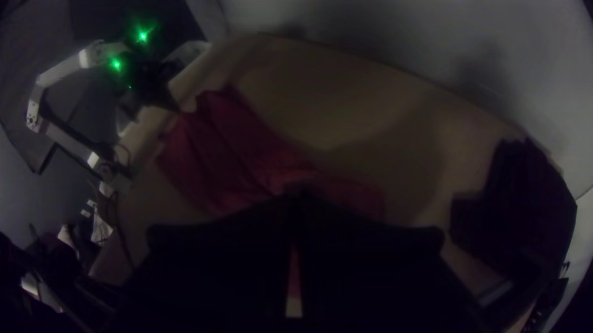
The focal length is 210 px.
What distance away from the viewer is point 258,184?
34.4 cm

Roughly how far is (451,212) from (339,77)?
1.218 ft

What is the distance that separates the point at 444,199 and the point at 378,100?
0.233 meters

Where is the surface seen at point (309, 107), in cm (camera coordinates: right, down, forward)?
(2.7, -7.1, 44.1)

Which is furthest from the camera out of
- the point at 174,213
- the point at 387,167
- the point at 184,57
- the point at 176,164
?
the point at 184,57

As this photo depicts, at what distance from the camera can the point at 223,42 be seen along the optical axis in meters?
0.784

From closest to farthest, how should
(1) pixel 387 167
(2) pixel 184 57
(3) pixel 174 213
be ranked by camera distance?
1. (1) pixel 387 167
2. (3) pixel 174 213
3. (2) pixel 184 57

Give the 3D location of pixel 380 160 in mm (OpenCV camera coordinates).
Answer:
(140, 32, 335)

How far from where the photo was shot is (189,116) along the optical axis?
486mm

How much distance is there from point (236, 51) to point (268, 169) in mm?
523

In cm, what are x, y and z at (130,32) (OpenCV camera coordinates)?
(-33.6, -22.0, 28.5)

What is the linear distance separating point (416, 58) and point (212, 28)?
4.367 feet

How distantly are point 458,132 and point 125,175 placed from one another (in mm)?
809

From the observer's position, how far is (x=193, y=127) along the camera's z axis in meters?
0.468

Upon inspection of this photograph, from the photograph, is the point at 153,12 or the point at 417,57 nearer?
the point at 417,57

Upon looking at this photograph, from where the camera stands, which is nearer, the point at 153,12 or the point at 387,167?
the point at 387,167

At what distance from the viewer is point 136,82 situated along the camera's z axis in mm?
344

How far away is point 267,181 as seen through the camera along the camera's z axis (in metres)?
0.340

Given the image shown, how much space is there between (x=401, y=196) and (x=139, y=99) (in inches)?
21.34

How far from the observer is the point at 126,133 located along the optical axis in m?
0.623

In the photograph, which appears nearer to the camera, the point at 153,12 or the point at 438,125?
the point at 438,125

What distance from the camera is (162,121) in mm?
576

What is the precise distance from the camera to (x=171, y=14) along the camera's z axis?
1.233 m
